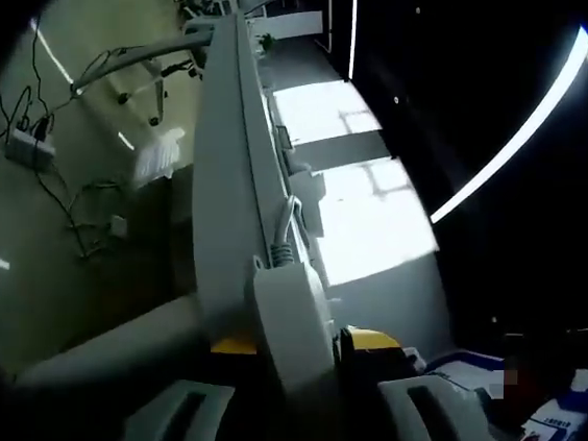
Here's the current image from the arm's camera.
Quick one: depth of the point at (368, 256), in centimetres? approximately 273.1 cm
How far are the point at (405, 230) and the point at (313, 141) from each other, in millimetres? approximately 1988 mm
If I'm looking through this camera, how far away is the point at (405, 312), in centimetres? approximately 241.7 cm
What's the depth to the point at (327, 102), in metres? approximately 3.779 m
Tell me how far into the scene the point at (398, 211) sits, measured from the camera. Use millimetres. approximately 2884 mm
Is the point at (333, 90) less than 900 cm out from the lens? yes
